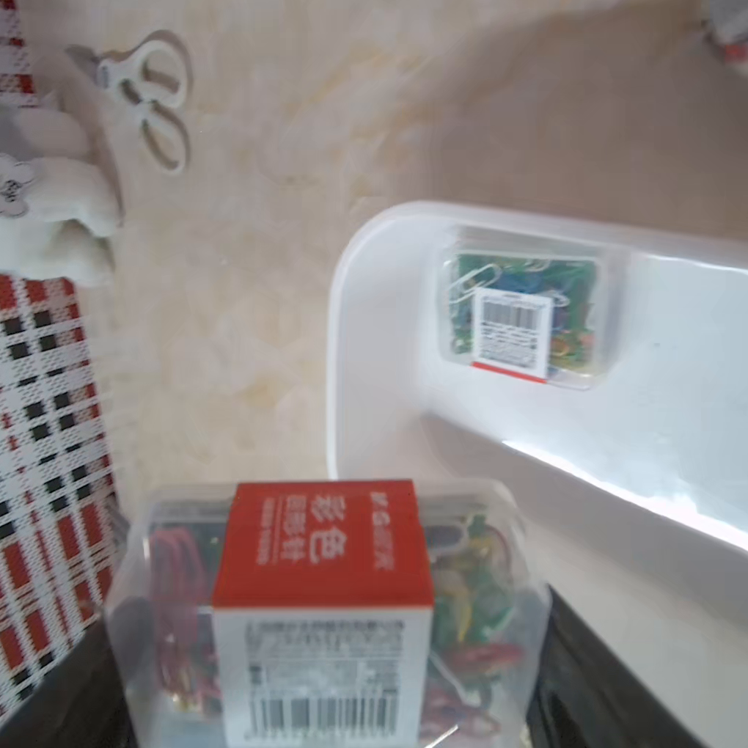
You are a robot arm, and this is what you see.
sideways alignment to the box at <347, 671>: 2 mm to the right
